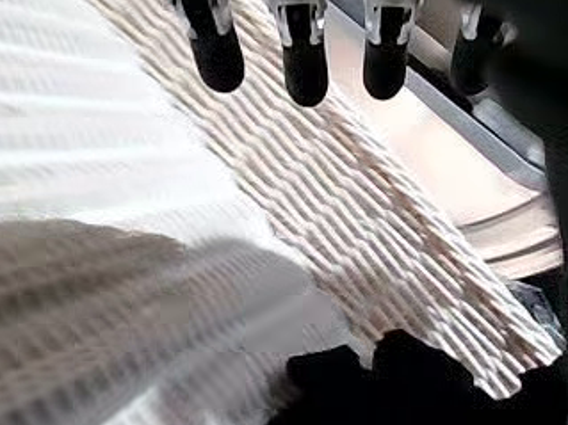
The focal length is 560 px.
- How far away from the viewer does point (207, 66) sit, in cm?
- 15.3 centimetres
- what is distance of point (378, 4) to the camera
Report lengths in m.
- 0.148 metres
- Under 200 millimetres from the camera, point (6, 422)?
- Yes
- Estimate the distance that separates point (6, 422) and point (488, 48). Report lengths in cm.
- 14.4 centimetres
